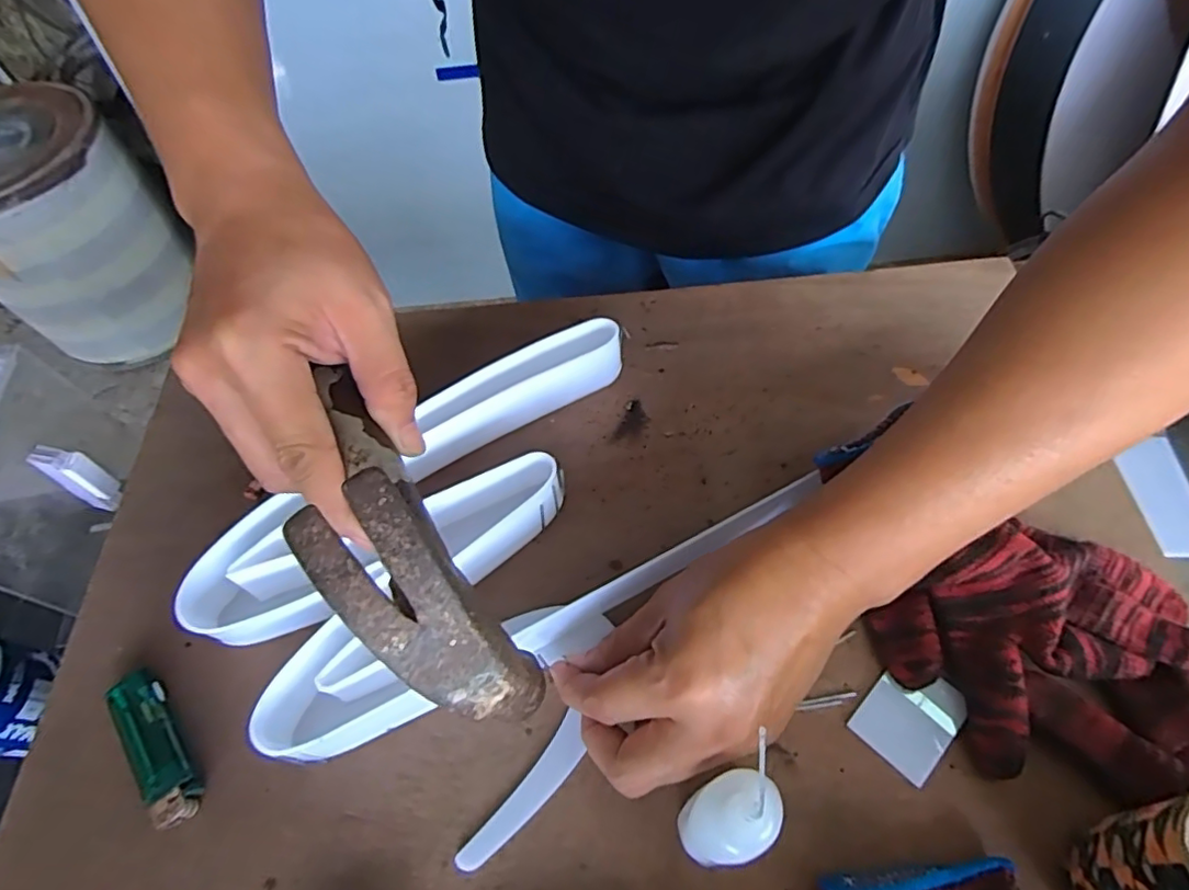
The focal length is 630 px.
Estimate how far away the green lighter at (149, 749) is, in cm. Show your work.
Edge pixels: (126, 674), (185, 820)
Real size ≈ 7.9 cm
Size in the image = √((185 - 126)² + (820 - 674)²) = 157 px
Distance = focal length · real size / size in the image = 630 · 7.9 / 157 = 31.7 cm
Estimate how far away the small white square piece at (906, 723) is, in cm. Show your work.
Edge pixels: (945, 680), (883, 759)
Real size ≈ 4.8 cm
Size in the image = √((945 - 883)² + (759 - 680)²) = 100 px
Distance = focal length · real size / size in the image = 630 · 4.8 / 100 = 30.2 cm
